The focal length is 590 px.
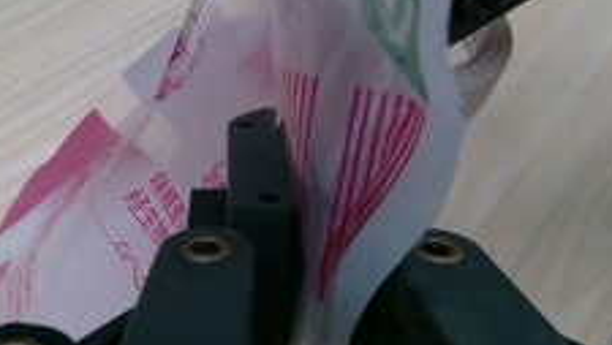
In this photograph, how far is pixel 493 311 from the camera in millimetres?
67

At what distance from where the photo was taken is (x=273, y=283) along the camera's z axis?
0.081 m

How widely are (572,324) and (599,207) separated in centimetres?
6.9

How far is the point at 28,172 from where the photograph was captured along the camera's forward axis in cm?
23.5

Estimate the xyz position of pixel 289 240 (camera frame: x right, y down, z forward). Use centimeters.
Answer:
(-0.2, 0.9, 8.3)

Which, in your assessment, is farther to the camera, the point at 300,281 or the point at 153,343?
the point at 300,281

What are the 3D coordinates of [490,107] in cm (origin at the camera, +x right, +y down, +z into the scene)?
(9.5, -3.4, 31.7)

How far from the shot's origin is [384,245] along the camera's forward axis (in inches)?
2.90

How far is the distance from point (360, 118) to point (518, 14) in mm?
342

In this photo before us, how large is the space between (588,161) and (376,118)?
26.7cm

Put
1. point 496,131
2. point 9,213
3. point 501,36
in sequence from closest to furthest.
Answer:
point 501,36
point 9,213
point 496,131

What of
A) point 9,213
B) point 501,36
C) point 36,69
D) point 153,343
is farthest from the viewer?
point 36,69

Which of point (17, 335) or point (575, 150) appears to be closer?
point (17, 335)

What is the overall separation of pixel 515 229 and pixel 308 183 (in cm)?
20.7

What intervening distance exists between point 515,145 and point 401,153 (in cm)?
24.9

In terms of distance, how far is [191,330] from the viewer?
0.197 feet

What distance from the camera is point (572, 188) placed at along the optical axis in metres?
0.291

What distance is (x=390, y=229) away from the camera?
0.239ft

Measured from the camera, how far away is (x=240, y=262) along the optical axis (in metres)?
0.072

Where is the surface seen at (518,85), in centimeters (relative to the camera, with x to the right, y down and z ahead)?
(11.4, -4.8, 33.2)

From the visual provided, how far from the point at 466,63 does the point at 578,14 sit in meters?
0.249

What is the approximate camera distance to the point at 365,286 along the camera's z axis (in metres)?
0.076

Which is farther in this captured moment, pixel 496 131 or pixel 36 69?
pixel 496 131
